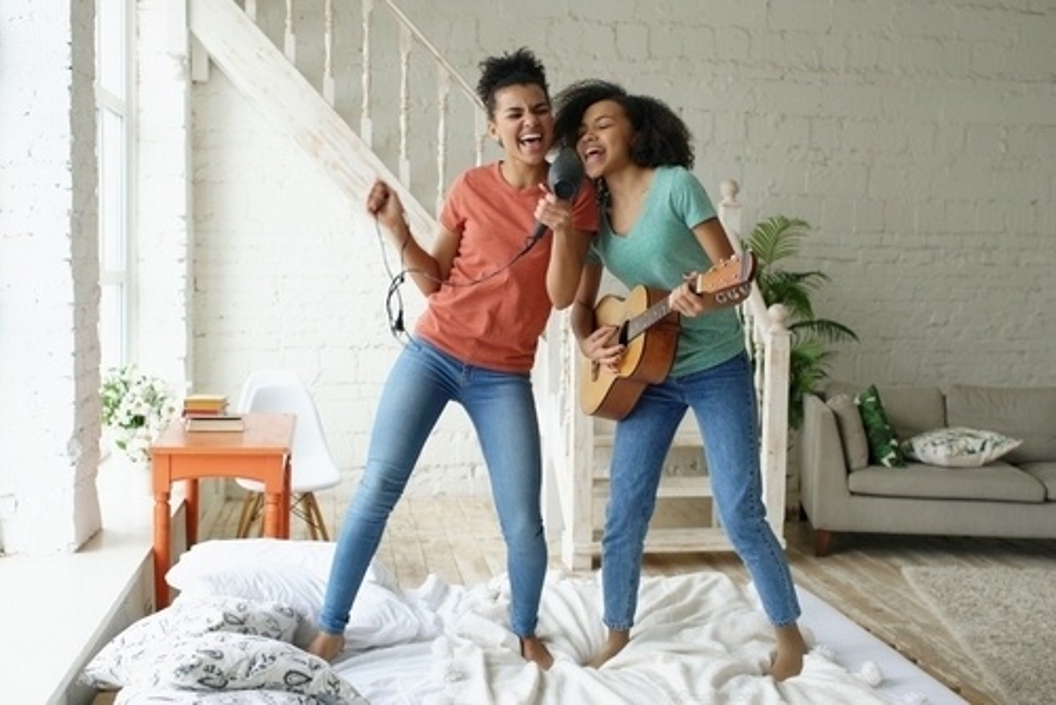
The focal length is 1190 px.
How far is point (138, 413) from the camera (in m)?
4.379
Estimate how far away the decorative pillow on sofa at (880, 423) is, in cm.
544.9
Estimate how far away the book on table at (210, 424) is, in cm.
390.2
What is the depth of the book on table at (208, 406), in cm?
402.7
